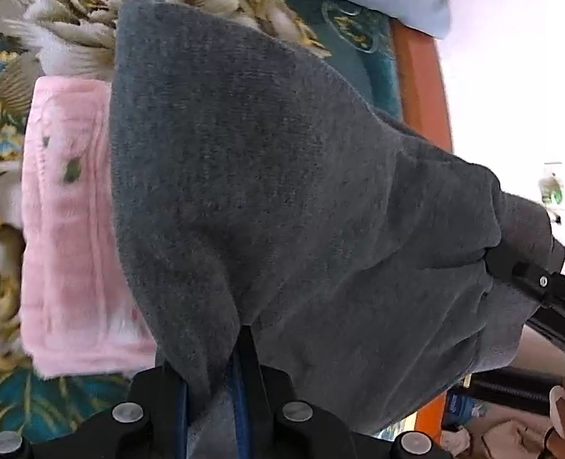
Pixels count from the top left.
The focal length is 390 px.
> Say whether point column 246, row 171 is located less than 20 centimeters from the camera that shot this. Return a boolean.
True
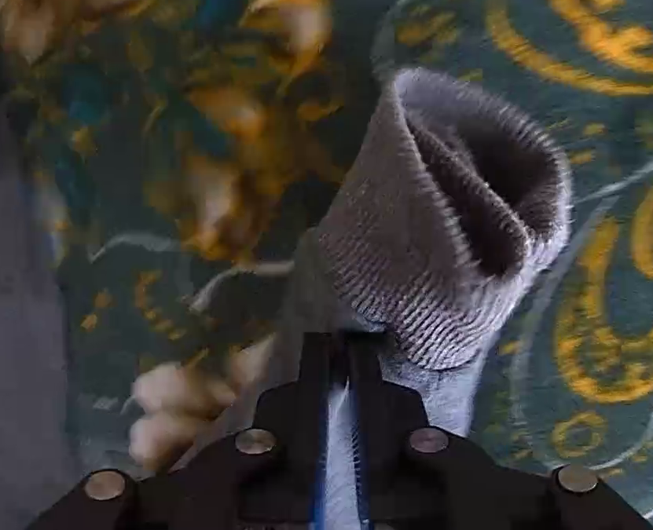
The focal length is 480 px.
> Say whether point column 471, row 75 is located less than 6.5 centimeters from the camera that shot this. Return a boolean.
False
